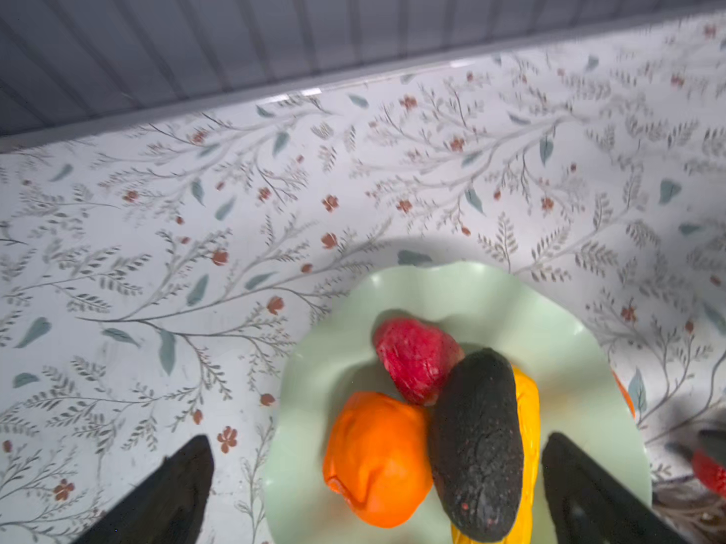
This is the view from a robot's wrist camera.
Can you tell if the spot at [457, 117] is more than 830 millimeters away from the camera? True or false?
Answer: false
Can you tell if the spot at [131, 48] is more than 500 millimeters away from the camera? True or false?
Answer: false
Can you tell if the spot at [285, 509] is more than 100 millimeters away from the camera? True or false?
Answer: true
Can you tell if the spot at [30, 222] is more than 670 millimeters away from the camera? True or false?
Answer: false
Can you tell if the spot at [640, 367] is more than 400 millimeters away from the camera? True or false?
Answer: false
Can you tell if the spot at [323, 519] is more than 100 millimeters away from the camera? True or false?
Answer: true
